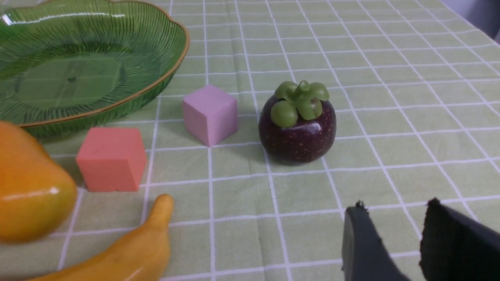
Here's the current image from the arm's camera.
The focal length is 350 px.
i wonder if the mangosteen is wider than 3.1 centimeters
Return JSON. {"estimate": true}
